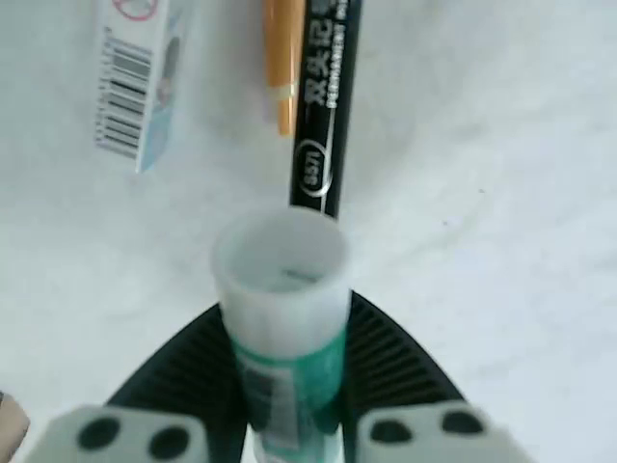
* **farther target (the glue stick at <281, 279>, the surface at <133, 308>):** the surface at <133, 308>
* **camera range to the surface at <336, 23>:** 9 cm
* **deeper of the surface at <287, 231> and the surface at <84, 33>:** the surface at <84, 33>
